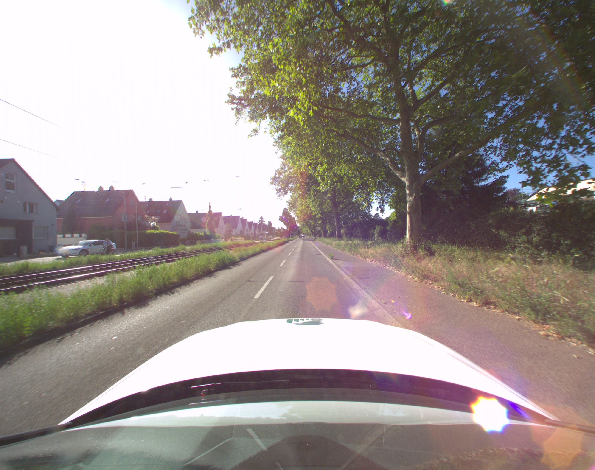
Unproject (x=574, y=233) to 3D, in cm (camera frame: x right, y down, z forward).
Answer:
(997, -1, 813)

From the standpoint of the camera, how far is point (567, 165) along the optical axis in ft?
12.4

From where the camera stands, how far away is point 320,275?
29.0 ft

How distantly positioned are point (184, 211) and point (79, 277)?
5160cm

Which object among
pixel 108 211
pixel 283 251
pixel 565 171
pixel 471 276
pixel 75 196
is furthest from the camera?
pixel 75 196

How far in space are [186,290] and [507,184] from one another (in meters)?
21.4

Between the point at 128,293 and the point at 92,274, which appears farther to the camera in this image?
the point at 92,274

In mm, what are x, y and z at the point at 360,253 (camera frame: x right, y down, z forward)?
(3781, 1236, 14261)

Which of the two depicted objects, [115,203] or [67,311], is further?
[115,203]

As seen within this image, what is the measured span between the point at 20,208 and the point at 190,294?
108ft

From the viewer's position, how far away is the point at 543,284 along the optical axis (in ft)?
13.4

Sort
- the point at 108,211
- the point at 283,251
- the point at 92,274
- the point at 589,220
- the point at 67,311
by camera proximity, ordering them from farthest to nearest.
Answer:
the point at 108,211 → the point at 283,251 → the point at 92,274 → the point at 589,220 → the point at 67,311

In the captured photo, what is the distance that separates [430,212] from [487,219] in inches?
209

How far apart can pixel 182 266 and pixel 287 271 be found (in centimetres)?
418

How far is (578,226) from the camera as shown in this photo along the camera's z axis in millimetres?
8050

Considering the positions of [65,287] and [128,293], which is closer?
[128,293]

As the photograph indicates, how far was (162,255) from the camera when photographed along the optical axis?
67.5ft

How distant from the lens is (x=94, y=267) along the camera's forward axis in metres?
13.7

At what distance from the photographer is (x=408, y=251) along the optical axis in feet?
30.2

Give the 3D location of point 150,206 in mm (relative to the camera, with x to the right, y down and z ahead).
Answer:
(-37409, -6727, 55151)

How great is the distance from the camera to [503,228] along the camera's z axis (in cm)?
1097

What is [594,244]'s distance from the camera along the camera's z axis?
7.63 meters

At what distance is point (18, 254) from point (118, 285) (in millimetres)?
27508
